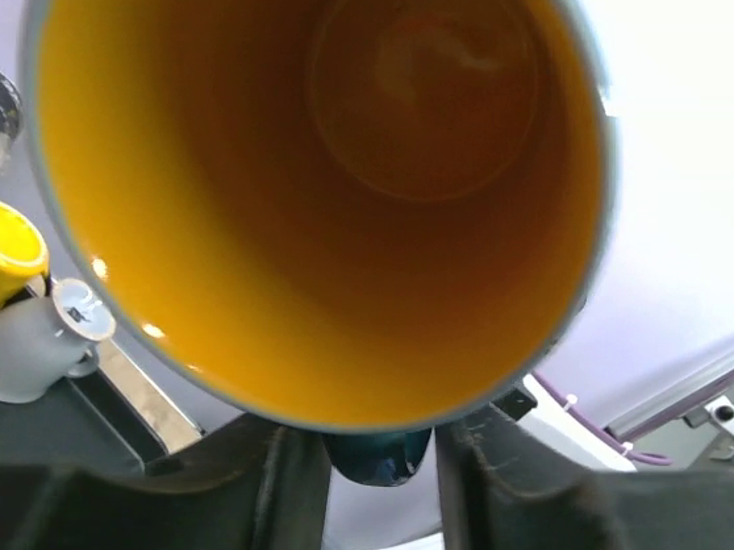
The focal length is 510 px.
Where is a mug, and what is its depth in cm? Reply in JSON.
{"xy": [41, 340], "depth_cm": 43.2}
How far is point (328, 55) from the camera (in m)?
0.13
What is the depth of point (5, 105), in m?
0.52
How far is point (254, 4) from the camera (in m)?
0.10
